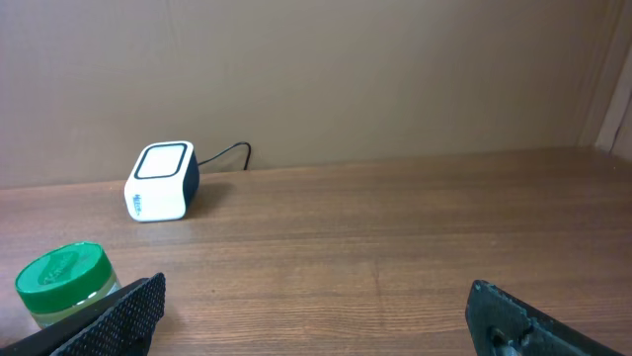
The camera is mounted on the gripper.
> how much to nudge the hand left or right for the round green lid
20 cm left
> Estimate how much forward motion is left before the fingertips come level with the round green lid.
roughly 13 cm
